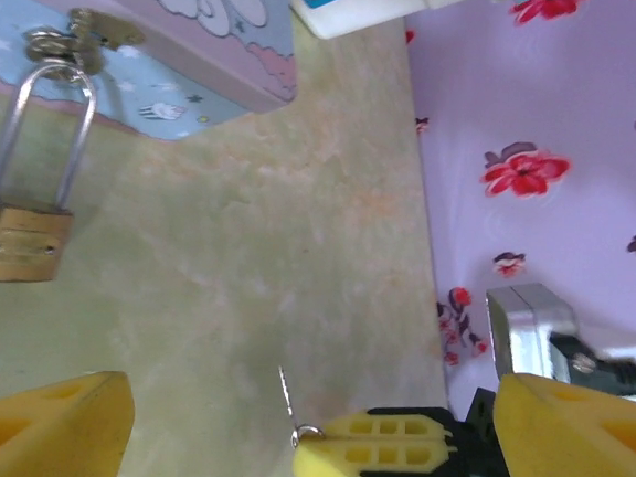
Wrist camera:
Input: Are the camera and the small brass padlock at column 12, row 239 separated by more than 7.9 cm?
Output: yes
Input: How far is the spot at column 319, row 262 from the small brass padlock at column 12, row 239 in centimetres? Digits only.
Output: 23
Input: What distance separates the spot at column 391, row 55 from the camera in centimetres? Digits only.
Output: 62
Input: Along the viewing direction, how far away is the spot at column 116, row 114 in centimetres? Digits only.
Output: 18
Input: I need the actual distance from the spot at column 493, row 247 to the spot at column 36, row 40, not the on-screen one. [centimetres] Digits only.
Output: 64
